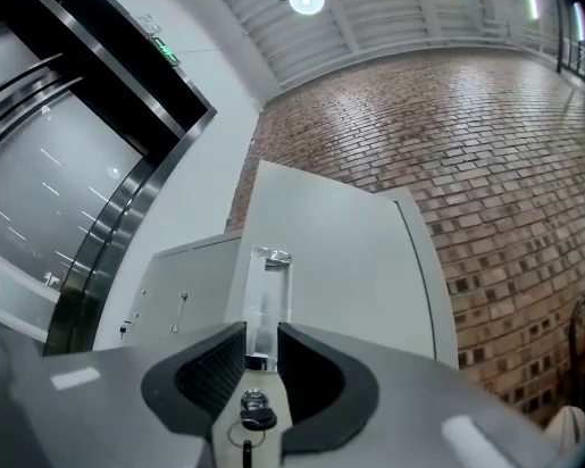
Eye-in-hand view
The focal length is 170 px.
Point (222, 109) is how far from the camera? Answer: The camera is 1.52 m from point (222, 109).
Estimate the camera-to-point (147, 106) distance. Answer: The depth is 0.68 m.
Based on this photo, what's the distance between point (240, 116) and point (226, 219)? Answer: ~1.55 m
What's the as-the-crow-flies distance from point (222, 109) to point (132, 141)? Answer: That's roughly 1.11 m.
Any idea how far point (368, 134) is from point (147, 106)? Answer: The distance is about 1.49 m.
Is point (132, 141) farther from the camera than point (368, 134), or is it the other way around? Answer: Looks like point (368, 134).
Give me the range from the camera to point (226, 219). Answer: Estimated at 1.21 m.
